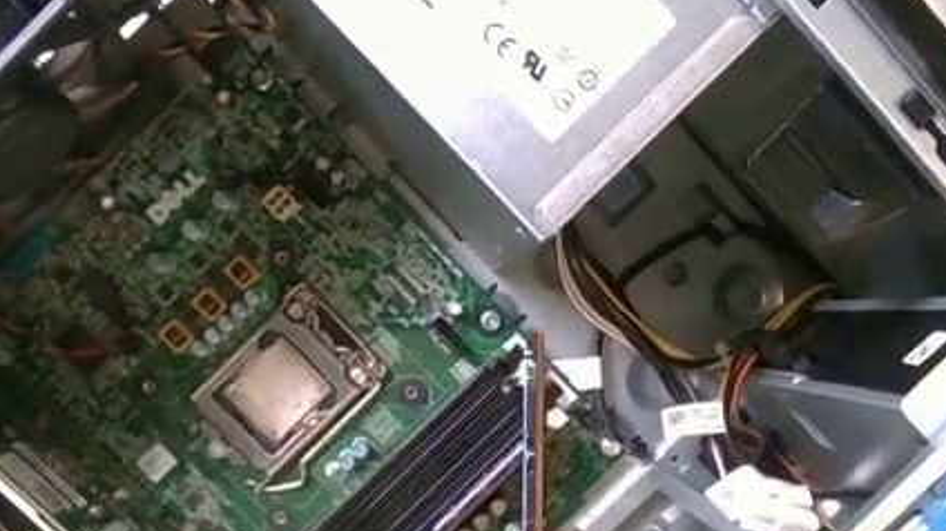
Would the centre of the photo get closer to the motherboard @ 210,433 if the motherboard @ 210,433 were nudged slightly leftward?

no

Which side of the image has the motherboard @ 210,433 in it, right or left?

left

If a printed copy of the photo were rotated by 180 degrees once, where would the processor socket be, right or left?

right

In standard image coordinates, is the x value of the processor socket less than half the image width?

yes

